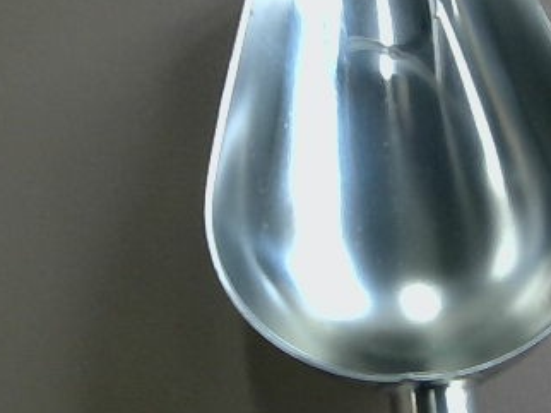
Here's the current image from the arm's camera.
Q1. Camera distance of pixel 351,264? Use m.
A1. 0.204

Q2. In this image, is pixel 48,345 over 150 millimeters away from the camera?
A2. Yes.

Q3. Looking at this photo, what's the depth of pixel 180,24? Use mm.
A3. 255

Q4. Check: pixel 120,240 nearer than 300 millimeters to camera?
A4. Yes.

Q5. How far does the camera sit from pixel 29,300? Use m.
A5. 0.242

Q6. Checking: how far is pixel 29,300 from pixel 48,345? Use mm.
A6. 15

